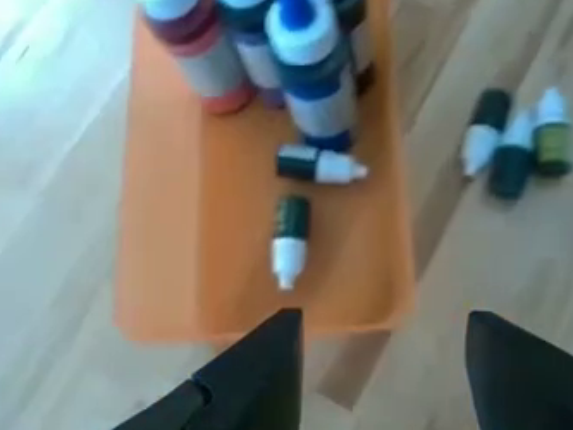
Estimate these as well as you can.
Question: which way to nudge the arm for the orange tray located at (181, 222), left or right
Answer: Left.

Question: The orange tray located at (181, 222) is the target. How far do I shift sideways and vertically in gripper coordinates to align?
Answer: Left 4.0 inches and down 1.7 inches.

